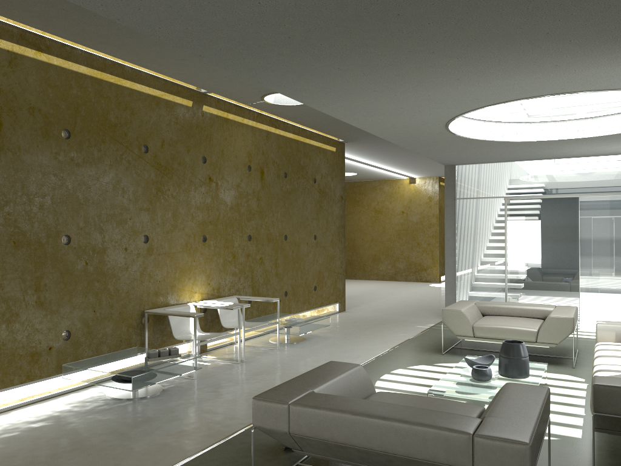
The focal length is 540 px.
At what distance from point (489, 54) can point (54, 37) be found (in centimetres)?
387

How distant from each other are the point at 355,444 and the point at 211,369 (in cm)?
354

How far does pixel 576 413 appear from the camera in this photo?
4.46m

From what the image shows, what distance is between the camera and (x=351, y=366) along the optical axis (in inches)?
147

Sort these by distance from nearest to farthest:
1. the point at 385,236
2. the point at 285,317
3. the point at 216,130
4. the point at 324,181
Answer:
the point at 216,130 → the point at 285,317 → the point at 324,181 → the point at 385,236

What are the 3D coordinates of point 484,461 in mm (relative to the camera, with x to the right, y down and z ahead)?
(786, 1033, 2433)

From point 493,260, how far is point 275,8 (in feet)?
23.4

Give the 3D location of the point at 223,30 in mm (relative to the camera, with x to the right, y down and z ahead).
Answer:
(-515, -1200, 3181)

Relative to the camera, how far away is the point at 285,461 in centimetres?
354

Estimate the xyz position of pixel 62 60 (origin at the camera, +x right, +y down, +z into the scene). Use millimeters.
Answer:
(-2328, -1615, 5053)

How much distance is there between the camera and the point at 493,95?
470 centimetres

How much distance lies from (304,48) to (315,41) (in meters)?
0.15

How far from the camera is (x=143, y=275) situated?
5.93 m

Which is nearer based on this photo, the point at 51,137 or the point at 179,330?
the point at 51,137

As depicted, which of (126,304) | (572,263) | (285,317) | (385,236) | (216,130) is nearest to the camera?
(126,304)

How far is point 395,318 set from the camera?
955cm

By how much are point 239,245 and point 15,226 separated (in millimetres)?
3257

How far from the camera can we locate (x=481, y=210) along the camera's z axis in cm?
911

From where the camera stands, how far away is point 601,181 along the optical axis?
27.1ft

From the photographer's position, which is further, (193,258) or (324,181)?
(324,181)

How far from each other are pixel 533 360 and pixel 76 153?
551 cm

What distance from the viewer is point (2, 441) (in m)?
3.90

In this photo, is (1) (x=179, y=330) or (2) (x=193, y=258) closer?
(1) (x=179, y=330)
